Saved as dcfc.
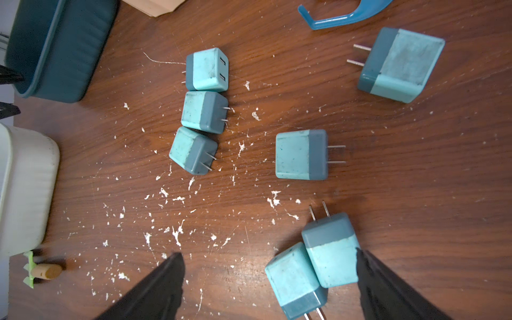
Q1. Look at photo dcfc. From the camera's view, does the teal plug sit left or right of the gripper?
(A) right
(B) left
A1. (A) right

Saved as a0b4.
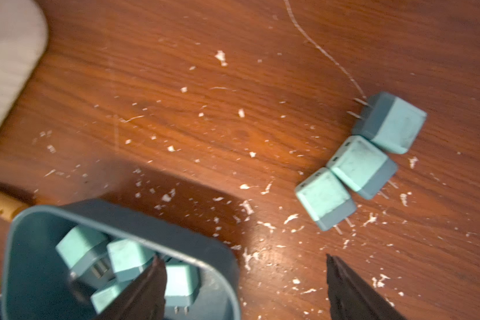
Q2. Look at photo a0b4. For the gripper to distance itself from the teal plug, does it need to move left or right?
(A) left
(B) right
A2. (A) left

